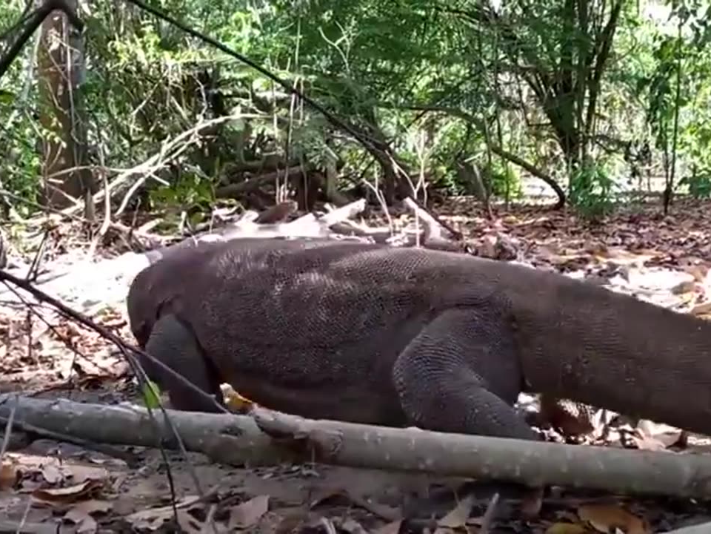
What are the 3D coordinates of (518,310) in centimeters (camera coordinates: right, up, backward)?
(49, -13, -323)

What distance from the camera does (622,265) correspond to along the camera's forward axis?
21.1 ft

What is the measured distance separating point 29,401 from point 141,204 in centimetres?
674

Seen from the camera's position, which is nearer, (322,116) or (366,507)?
(366,507)

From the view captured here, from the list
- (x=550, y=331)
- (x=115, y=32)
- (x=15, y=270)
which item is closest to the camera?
(x=550, y=331)

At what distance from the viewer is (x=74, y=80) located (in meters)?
8.30

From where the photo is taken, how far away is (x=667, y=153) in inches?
473

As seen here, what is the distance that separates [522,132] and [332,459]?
38.6 ft

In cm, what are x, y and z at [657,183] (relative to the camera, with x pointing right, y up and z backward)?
(443, 122, -1585)

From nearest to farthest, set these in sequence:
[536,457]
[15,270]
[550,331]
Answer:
1. [536,457]
2. [550,331]
3. [15,270]

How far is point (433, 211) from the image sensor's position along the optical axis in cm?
972

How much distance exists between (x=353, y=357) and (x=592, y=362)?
821 millimetres

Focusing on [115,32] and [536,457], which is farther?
[115,32]

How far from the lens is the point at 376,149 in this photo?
2.62m

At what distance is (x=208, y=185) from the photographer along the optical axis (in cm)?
862

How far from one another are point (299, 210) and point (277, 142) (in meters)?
0.71

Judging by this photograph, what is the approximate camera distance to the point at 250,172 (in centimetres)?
983

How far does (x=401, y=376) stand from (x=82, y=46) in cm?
563

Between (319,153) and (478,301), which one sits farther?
(319,153)

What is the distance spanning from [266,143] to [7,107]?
8280 millimetres

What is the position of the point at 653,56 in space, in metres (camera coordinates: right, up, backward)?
(3.53, 2.48, -12.77)

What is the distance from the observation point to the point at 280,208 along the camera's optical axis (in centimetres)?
758

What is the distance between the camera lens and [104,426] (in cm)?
261
